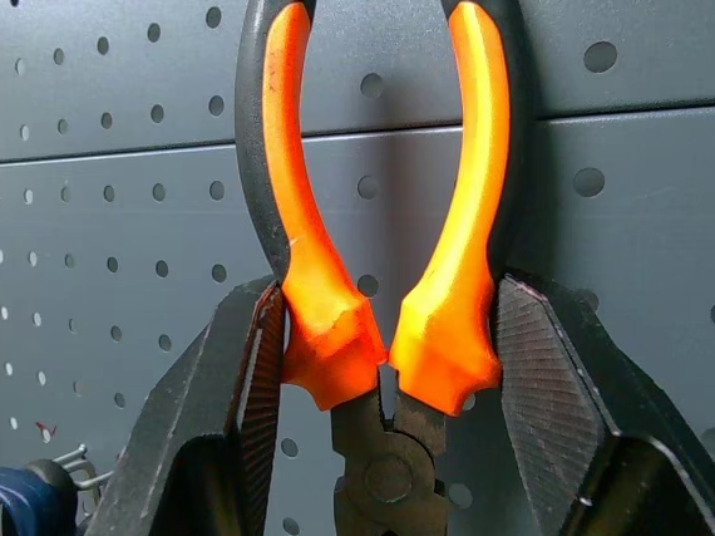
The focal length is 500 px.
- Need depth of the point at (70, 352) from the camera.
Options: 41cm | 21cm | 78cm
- 21cm
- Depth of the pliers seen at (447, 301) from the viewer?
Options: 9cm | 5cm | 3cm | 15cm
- 9cm
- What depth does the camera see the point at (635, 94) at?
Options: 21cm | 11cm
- 11cm
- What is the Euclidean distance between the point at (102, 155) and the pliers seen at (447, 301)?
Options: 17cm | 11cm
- 17cm
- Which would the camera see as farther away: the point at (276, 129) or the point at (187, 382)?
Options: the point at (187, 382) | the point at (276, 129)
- the point at (276, 129)
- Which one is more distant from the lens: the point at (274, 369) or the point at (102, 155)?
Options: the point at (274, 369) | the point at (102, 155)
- the point at (102, 155)
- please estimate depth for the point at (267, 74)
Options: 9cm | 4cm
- 9cm
